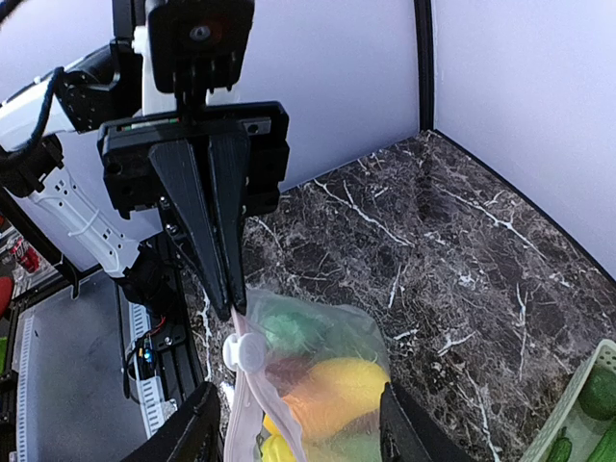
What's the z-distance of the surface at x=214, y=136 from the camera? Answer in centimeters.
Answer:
About 14.4 centimetres.
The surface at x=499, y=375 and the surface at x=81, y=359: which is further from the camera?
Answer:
The surface at x=81, y=359.
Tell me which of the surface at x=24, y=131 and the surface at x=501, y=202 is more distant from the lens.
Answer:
The surface at x=501, y=202.
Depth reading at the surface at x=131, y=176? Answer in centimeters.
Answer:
About 14.5 centimetres.
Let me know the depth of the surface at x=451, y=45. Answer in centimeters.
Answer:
About 61.1 centimetres.
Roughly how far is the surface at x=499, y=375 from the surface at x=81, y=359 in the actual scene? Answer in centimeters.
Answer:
About 75.5 centimetres.
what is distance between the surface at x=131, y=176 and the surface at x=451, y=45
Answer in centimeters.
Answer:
About 74.5 centimetres.
